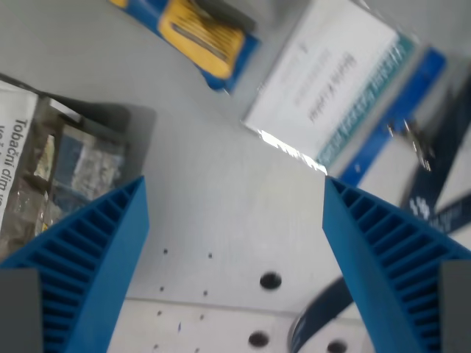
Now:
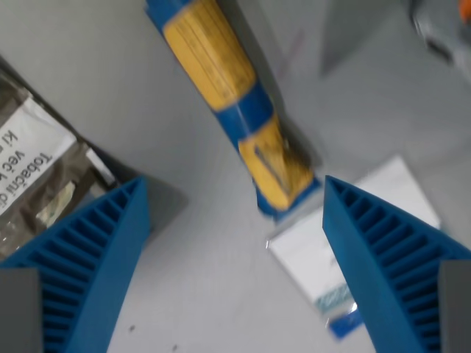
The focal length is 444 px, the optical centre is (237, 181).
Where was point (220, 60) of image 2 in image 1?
out of view
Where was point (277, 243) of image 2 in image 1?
[251, 121]
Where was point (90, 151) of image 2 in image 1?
[52, 101]
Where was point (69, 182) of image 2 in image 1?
[48, 136]
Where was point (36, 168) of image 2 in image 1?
[19, 136]
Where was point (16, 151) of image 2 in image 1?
out of view
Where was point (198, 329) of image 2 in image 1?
[221, 231]
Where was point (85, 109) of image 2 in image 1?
[31, 64]
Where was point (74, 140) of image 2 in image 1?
[36, 97]
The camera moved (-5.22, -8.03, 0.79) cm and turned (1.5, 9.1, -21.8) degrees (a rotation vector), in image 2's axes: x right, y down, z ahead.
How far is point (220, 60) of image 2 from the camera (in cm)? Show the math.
Same point in image 1: out of view, so can't triangulate
Estimated depth ≈ 22.7 cm
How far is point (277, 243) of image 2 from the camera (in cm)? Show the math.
Same point in image 1: (251, 121)
Lens distortion: small
With the camera's turn undone = (251, 121) rotated by (-1.5, -9.1, 21.8) degrees = (201, 129)
Shift in y = 129 - 243 = -114 px
Pixels from centre = 129 - 181 = -52 px
Depth = (focal length × move down - pixels from centre × move ahead) / shift = (444 × (-8.03) - (-52) × 0.79) / (-114) = (-3565.32 - (-41.08)) / (-114) = -3524.24 / (-114) = 30.9 cm
